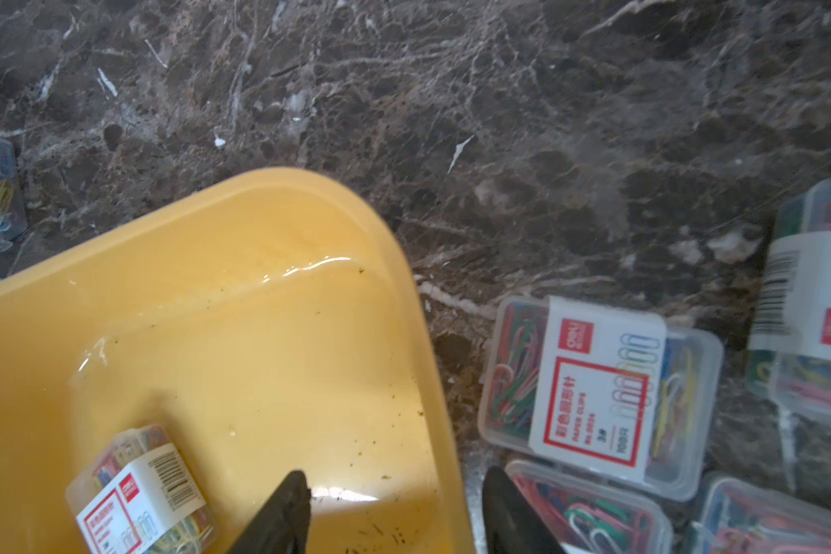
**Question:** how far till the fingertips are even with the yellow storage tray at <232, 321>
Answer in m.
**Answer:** 0.09 m

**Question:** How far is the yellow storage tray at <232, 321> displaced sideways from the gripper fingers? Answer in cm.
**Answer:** 9 cm left

